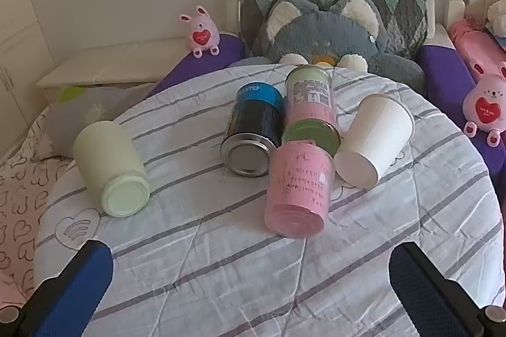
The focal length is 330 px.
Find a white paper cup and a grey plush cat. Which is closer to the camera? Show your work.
White paper cup: at (374, 138), depth ~ 31.5 cm
Grey plush cat: at (325, 36), depth ~ 94.7 cm
Compare the depths: 31.5 < 94.7
Answer: white paper cup
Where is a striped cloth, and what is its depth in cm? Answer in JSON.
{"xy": [255, 293], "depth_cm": 26.3}
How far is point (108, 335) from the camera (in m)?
0.24
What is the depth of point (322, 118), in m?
0.34
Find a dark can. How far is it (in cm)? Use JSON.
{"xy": [253, 130], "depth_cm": 35.2}
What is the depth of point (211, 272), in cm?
28.5
